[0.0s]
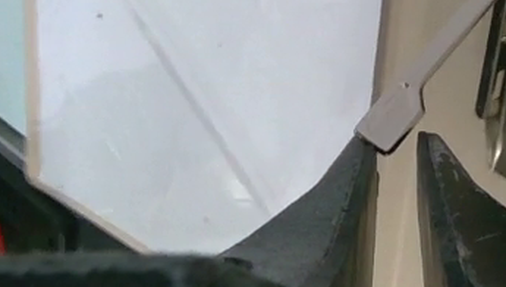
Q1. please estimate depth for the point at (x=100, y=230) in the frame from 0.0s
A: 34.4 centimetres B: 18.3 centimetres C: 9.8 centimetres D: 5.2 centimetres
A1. A

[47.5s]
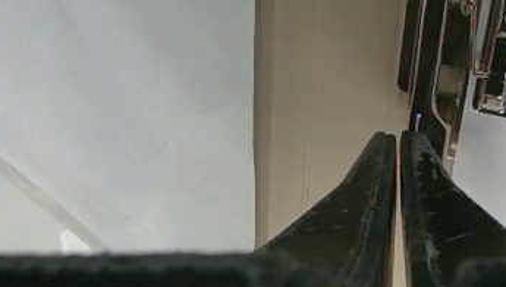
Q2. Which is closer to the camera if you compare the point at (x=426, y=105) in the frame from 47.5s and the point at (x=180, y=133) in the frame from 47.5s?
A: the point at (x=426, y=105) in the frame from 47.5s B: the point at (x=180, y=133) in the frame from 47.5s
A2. A

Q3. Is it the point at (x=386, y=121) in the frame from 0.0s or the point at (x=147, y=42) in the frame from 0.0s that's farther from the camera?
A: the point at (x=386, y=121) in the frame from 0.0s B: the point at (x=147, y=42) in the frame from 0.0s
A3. B

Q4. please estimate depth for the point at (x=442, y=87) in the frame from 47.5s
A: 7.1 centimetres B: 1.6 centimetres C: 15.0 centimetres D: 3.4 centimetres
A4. C

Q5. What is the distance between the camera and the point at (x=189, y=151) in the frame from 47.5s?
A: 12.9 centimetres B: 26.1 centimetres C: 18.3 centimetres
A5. C

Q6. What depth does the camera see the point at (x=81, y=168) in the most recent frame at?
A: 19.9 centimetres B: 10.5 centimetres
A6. A

